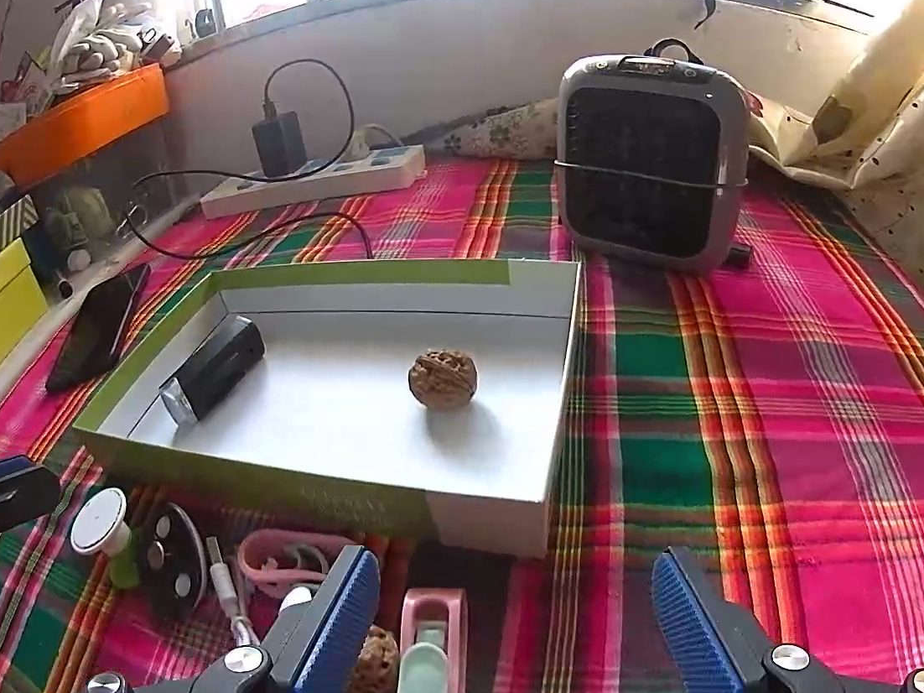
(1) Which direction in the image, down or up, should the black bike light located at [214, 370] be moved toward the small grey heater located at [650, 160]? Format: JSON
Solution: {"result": "up"}
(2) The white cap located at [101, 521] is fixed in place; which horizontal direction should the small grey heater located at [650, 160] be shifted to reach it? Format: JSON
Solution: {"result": "left"}
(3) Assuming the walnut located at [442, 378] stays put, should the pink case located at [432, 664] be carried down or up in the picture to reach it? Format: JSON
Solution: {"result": "up"}
